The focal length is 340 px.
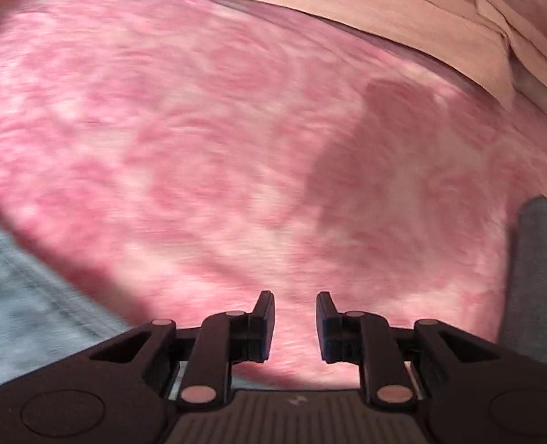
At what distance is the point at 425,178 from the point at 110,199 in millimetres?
271

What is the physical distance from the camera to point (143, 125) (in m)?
0.254

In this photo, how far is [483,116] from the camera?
0.366 m

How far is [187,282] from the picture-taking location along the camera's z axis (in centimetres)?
21.0

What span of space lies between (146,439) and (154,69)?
312mm

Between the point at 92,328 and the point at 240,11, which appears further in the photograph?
the point at 240,11

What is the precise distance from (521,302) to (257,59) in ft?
1.158

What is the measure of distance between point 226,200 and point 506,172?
1.082 ft

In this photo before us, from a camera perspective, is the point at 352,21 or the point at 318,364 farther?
the point at 352,21

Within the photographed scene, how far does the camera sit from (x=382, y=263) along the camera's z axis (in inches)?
9.54

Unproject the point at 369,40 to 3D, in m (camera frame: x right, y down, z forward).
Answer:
(0.119, -0.233, 0.371)

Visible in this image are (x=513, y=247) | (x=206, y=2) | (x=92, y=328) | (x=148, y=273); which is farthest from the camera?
(x=206, y=2)

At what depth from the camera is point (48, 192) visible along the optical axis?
213 mm

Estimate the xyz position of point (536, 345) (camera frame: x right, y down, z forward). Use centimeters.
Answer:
(23.2, 11.2, 21.5)

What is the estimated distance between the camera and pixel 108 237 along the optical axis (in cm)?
21.0

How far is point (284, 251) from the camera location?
9.15 inches

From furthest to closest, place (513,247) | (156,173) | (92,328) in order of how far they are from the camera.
(513,247), (156,173), (92,328)

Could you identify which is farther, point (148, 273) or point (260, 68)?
point (260, 68)

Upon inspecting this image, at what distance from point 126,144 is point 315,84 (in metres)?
0.187

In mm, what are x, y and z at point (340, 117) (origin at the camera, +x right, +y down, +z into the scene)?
(62, -98, 300)

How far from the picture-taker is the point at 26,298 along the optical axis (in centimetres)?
17.5

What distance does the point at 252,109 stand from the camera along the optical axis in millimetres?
282

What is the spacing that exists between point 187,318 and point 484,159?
0.351 metres
